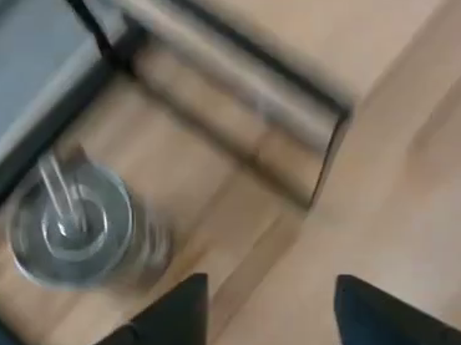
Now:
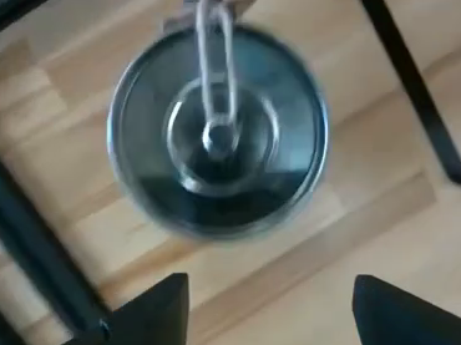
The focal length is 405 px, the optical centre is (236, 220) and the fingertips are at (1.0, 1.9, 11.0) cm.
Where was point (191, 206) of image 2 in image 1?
[75, 270]
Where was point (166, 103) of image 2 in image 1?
[40, 219]
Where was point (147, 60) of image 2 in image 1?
[27, 203]
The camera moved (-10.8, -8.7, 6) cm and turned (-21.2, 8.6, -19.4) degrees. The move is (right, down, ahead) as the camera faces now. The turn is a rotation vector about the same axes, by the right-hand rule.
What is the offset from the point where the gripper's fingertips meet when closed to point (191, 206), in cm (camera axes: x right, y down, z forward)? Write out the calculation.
Match in image 1: (75, 270)
Lens distortion: small
Corrected for the turn = (75, 270) rotated by (21.2, -8.6, 19.4) degrees = (8, 42)
Shift in x = 8 - 191 = -183 px
Pixels from centre = 8 - 236 = -228 px
Depth = (focal length * move right - pixels from centre * move ahead) / shift = (405 * (-10.8) - (-228) * 6) / (-183) = (-4374 - (-1368)) / (-183) = -3006 / (-183) = 16.4 cm
Right of the camera = (x - centre x) * depth / focal length = (191 - 236) * 16.4 / 405 = -1.8 cm
Down from the camera = (y - centre y) * depth / focal length = (206 - 220) * 16.4 / 405 = -0.6 cm
From the fingertips = (right, down, depth) - fingertips = (-1.8, -0.6, 16.4) - (1.0, 1.9, 11.0) = (-2.8, -2.5, 5.4) cm
Between the fingers? no
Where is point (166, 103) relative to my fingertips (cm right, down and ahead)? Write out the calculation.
Match in image 1: (40, 219)
Lens distortion: small
Corrected for the turn = (40, 219) rotated by (21.2, -8.6, 19.4) degrees = (-26, -38)
Shift in x = -26 - 166 = -192 px
Pixels from centre = -26 - 236 = -262 px
Depth = (focal length * move right - pixels from centre * move ahead) / shift = (405 * (-10.8) - (-262) * 6) / (-192) = (-4374 - (-1572)) / (-192) = -2802 / (-192) = 14.6 cm
Right of the camera = (x - centre x) * depth / focal length = (166 - 236) * 14.6 / 405 = -2.5 cm
Down from the camera = (y - centre y) * depth / focal length = (103 - 220) * 14.6 / 405 = -4.2 cm
From the fingertips = (right, down, depth) - fingertips = (-2.5, -4.2, 14.6) - (1.0, 1.9, 11.0) = (-3.5, -6.1, 3.6) cm
Between the fingers? no
